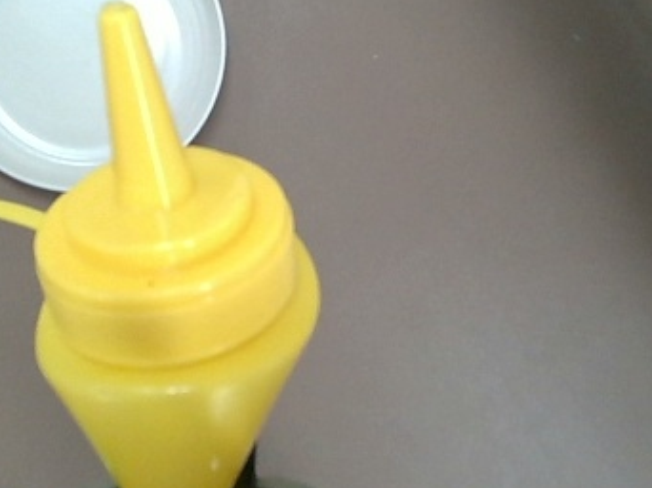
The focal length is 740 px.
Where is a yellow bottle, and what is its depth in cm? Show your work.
Pixel: (174, 265)
Endpoints: (58, 394), (290, 216)
Size in the image = sqrt((290 - 58)**2 + (394 - 216)**2) = 292 px
True size ~ 4.2 cm
Depth = focal length * true size / size in the image = 740 * 4.2 / 292 = 10.6 cm
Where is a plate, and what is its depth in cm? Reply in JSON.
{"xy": [14, 44], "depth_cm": 50.9}
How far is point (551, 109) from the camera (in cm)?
55.8
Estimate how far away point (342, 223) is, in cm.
54.9
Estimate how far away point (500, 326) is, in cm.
56.8
